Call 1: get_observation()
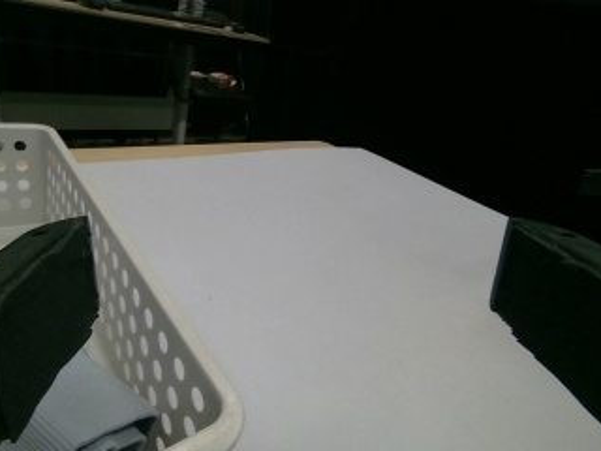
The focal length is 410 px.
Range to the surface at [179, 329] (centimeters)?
14.9 cm
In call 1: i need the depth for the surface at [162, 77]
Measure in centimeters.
169.3 cm
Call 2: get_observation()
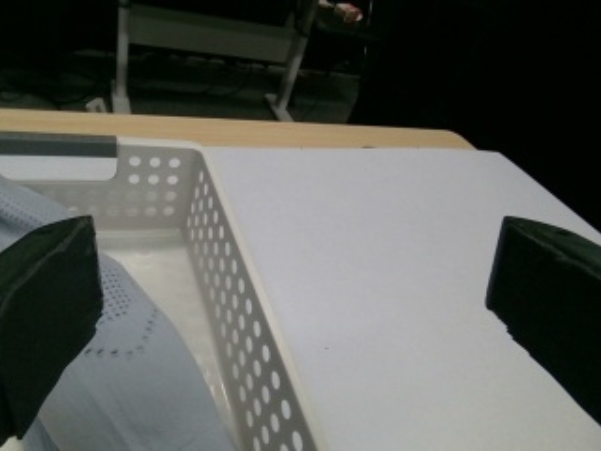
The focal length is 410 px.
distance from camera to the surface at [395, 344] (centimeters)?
33.9 cm
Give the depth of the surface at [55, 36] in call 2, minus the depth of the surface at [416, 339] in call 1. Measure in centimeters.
97.2 cm
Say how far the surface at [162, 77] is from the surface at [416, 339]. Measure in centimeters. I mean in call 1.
168.9 cm
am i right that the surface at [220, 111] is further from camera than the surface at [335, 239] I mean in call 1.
yes
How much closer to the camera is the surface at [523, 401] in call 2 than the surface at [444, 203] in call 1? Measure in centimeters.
28.4 cm
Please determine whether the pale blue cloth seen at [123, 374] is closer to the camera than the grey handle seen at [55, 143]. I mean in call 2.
yes
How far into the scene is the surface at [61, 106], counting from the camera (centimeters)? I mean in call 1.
141.0 cm
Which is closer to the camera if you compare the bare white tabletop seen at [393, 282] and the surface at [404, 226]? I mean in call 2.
the bare white tabletop seen at [393, 282]
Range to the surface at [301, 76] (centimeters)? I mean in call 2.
233.3 cm
